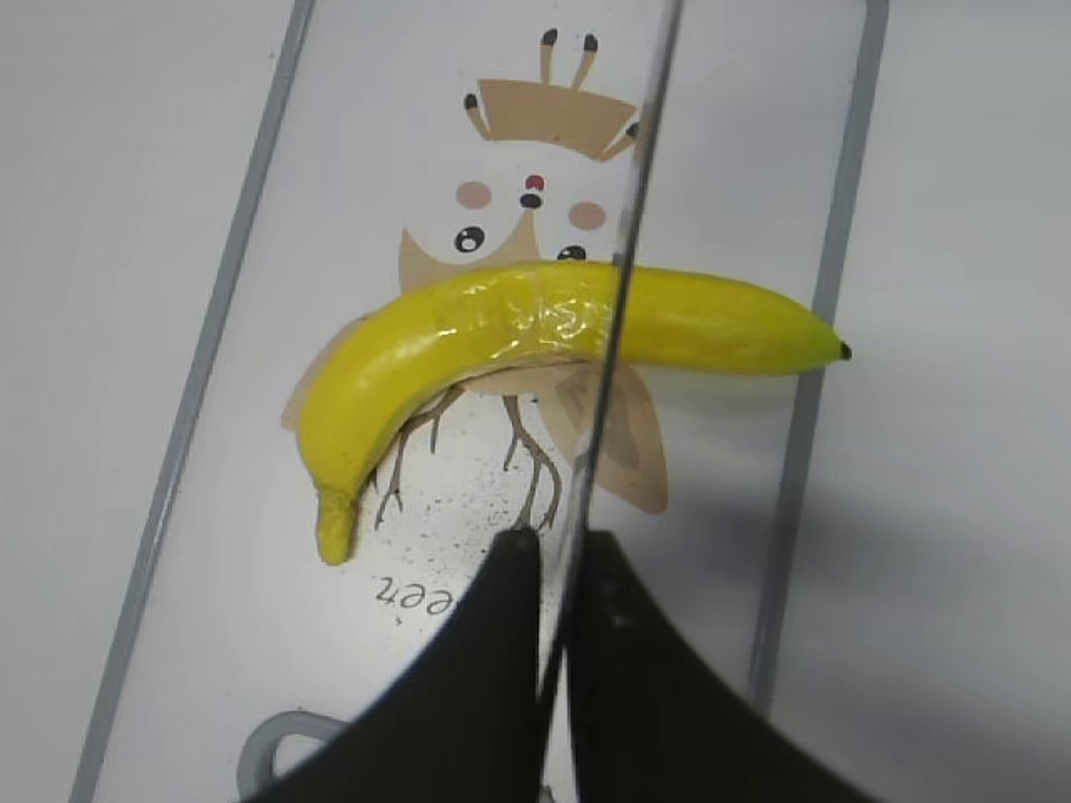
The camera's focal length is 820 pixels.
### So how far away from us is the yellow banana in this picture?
10.2 inches

